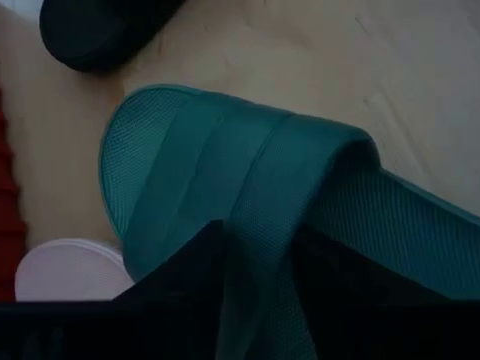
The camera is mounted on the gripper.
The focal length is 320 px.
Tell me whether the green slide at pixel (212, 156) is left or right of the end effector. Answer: left
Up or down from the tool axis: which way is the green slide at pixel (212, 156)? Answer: up
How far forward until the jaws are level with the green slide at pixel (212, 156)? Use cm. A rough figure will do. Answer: 1 cm
